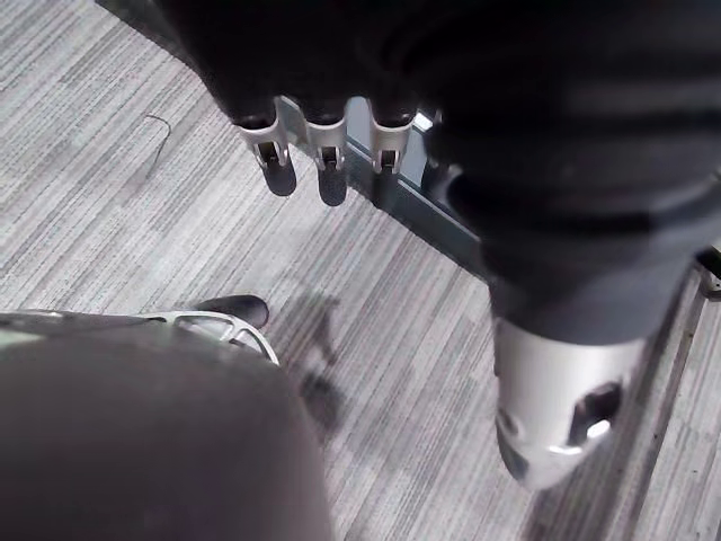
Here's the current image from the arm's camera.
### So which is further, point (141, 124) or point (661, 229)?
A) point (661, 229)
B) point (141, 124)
B

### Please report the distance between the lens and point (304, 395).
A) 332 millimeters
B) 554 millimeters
B

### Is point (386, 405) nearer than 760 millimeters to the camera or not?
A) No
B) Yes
B

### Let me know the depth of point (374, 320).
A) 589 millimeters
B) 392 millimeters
A

